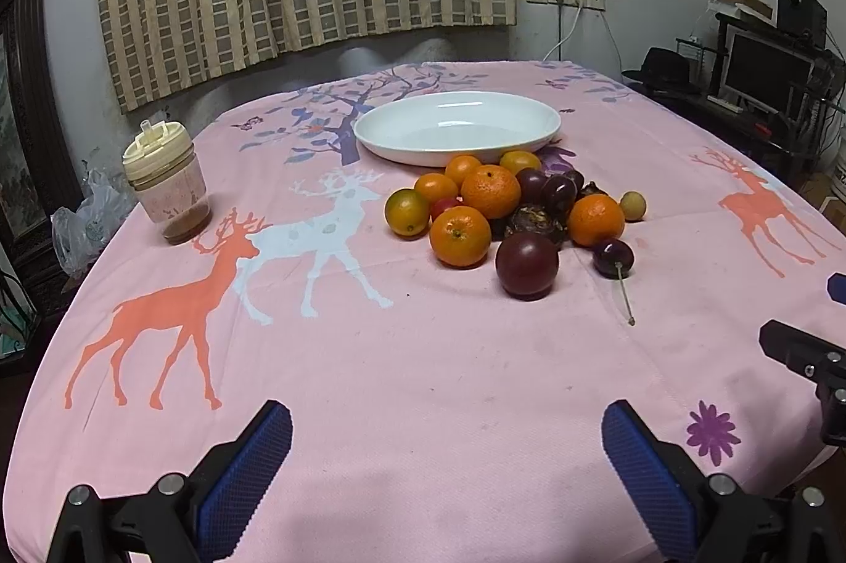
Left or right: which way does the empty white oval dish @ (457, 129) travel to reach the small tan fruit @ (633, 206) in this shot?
right
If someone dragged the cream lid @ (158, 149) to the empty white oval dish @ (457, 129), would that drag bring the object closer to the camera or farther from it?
farther
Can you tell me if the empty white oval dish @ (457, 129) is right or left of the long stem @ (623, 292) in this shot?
left
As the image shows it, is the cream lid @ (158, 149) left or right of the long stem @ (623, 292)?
left
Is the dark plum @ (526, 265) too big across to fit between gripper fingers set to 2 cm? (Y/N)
Y.
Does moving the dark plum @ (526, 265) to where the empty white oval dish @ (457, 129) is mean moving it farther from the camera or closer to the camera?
farther
